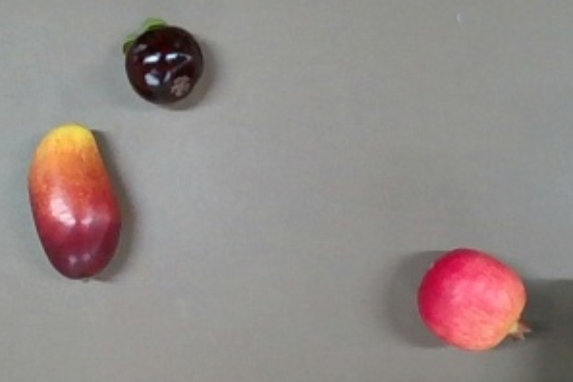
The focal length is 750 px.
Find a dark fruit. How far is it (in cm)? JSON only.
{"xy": [163, 54], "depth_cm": 56.7}
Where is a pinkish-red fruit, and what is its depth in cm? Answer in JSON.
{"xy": [471, 296], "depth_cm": 54.4}
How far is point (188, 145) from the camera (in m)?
0.62
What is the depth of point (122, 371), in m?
0.64
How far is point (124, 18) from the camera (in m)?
0.61
